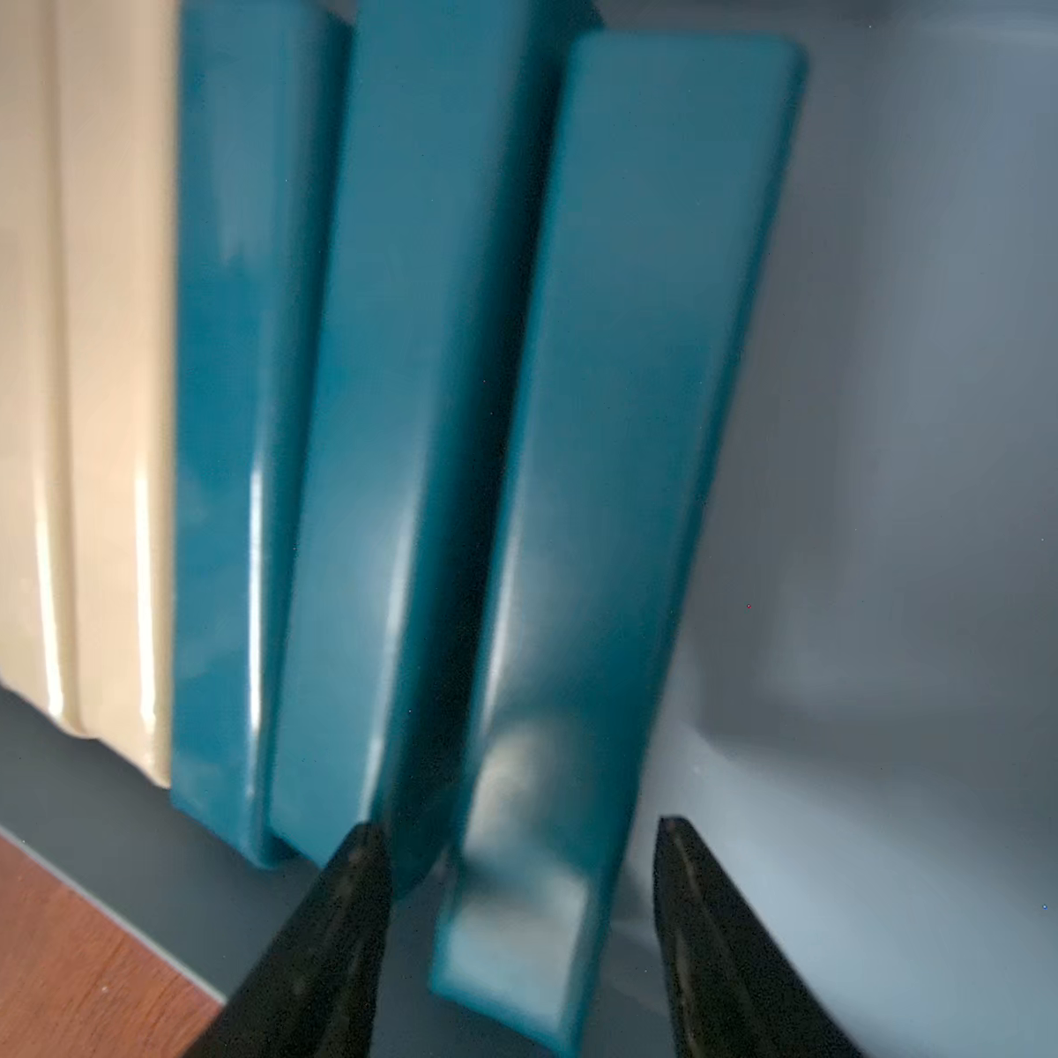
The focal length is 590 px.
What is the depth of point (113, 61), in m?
0.094
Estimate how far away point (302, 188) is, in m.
0.088
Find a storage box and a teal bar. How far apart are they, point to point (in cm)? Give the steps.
Storage box: at (989, 458), depth ≈ 9.0 cm
Teal bar: at (588, 550), depth ≈ 7.7 cm
Gap in the image plane ≈ 6.3 cm
Depth gap = 9.0 - 7.7 = 1.3 cm
Total distance = sqrt(gap in the image plane^2 + depth gap^2) = sqrt(6.3^2 + 1.3^2) = 6.4 cm
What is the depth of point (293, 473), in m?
0.099
